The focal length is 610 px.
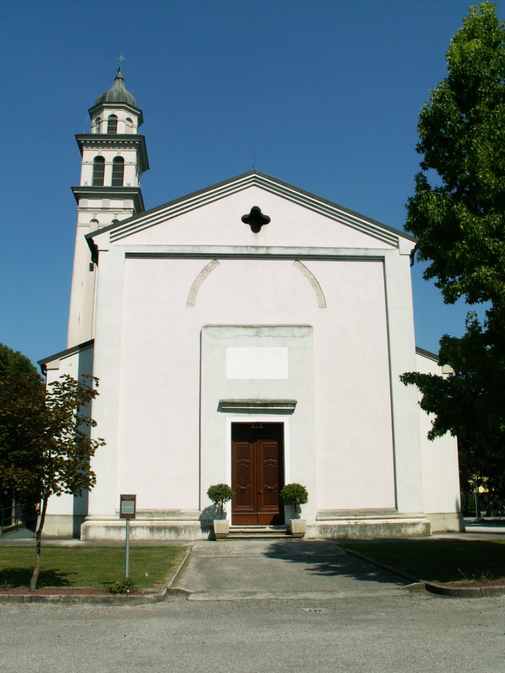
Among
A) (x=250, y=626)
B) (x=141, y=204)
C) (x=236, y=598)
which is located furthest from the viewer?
(x=141, y=204)

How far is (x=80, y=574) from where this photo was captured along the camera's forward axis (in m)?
11.8

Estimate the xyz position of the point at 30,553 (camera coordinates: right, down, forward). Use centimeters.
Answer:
(-558, 545, 1526)

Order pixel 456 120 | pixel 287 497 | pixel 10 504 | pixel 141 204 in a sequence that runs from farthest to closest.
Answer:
pixel 141 204 → pixel 10 504 → pixel 287 497 → pixel 456 120

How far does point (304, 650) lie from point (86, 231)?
35792 mm

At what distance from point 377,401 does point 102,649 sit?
1345cm

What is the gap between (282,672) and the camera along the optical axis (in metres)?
6.21

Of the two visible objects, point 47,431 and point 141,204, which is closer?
point 47,431

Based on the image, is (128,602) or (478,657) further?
(128,602)

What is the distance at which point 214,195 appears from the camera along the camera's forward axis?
20.4 meters

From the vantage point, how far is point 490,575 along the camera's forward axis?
10766mm

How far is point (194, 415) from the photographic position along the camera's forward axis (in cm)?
1869

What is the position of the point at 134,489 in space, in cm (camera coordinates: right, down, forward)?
(-353, 457, 1816)

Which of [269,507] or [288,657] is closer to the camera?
[288,657]

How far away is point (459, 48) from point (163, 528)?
14.4 m

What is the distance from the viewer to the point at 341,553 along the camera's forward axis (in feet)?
48.5

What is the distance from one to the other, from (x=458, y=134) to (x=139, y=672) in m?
10.9

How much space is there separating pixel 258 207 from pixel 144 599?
45.7ft

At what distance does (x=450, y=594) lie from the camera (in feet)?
32.3

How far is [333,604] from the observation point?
9.61m

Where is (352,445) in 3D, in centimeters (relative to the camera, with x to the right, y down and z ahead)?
(308, 339, 1878)

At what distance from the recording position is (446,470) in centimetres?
1998

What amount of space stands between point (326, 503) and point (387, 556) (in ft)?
15.1
